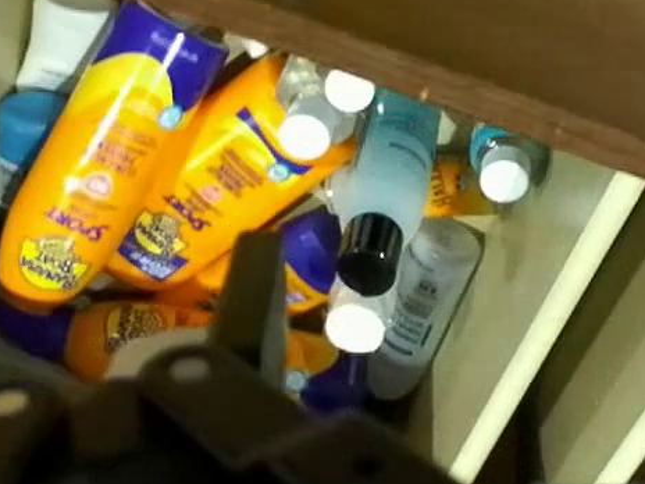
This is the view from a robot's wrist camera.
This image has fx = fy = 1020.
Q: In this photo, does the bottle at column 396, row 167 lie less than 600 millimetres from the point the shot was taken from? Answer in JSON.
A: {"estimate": true}
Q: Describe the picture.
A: A dark gripper reaches into an open drawer filled with orange sunscreen bottles and several clear or bluish bottles.
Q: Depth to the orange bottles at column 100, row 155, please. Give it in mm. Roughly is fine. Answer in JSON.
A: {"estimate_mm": 502}
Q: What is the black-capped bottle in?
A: The black-capped bottle is in an open drawer, among other bottles.
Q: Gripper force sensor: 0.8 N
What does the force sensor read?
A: The gripper force sensor reads 0.8 N.
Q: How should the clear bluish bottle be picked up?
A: Grip it gently around its sides and lift it slowly so the bottles around it don't topple.
